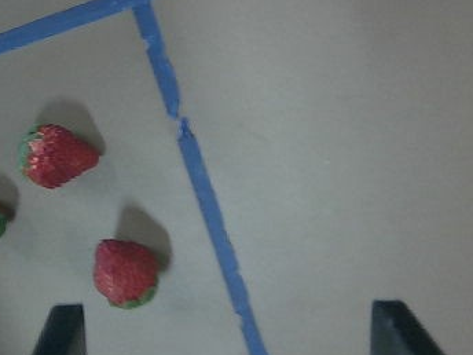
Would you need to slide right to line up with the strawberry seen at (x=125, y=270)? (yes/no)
No

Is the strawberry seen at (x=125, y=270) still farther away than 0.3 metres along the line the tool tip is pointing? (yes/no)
No

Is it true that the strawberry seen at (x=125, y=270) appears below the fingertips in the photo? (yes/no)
No

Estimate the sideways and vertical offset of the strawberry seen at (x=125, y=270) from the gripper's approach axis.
Left: 0.039 metres; down: 0.040 metres

